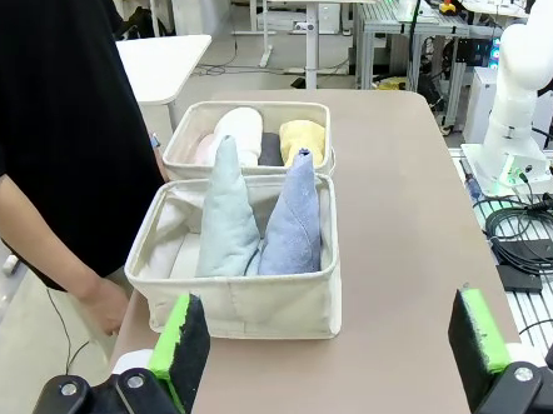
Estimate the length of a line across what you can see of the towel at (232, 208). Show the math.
Actual size ≈ 6.9 cm
Edges: (205, 205), (252, 211)
Size in the image = √((252 - 205)² + (211 - 205)²) = 47 px
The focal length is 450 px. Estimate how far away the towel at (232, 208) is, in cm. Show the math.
Depth = focal length · actual size / size in the image = 450 · 6.9 / 47 = 66.1 cm
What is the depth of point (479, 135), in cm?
252.7
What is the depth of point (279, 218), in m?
0.622
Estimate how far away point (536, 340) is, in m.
0.758
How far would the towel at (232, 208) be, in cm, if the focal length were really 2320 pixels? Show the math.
Depth = focal length · actual size / size in the image = 2320 · 6.9 / 47 = 340.6 cm
